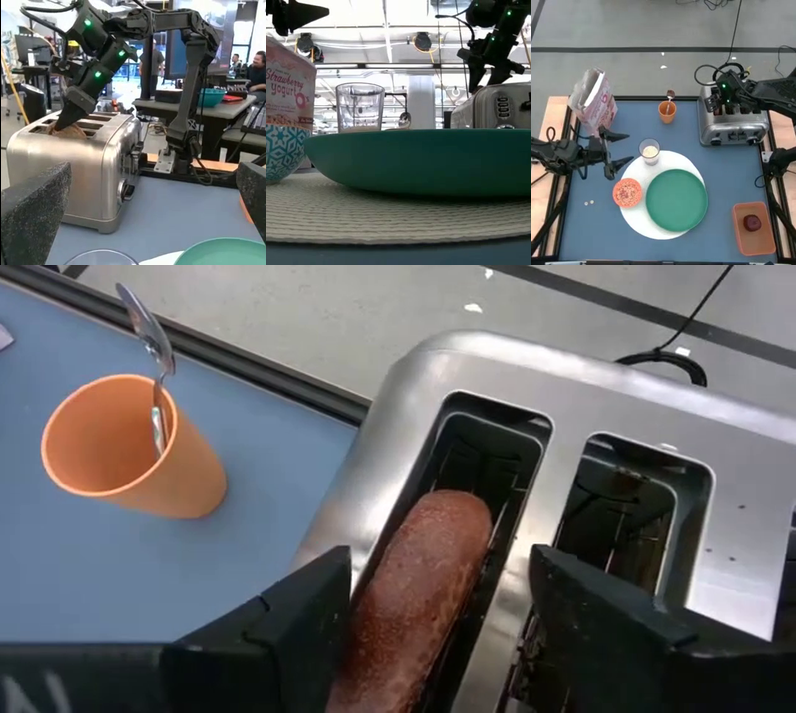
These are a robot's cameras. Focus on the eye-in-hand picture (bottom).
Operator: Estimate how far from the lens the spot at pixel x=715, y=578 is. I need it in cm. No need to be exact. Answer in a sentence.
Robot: I'd say 10 cm.
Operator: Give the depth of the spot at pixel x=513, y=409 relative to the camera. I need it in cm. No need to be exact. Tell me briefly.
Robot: Maybe 12 cm.
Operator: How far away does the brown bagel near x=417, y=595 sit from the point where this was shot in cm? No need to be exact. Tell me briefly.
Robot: Close to 10 cm.
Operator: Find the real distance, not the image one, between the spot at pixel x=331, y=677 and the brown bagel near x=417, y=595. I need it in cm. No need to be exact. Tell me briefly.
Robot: 3 cm
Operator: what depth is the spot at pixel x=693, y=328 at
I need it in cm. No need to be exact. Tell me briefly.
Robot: Approximately 142 cm.
